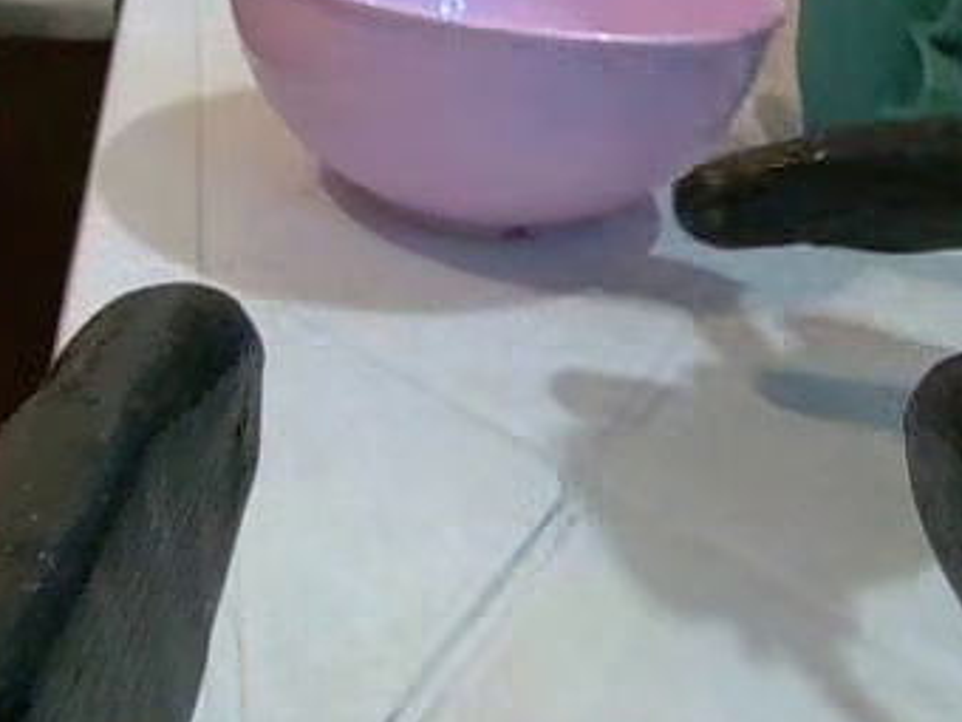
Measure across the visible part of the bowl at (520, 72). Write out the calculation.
Physical size ≈ 12.1 cm
Opposite edges: (233, 12), (731, 117)
Size in pixels = √((731 − 233)² + (117 − 12)²) = 509 px
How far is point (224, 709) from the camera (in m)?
0.153
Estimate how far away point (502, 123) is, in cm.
25.0
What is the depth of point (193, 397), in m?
0.083
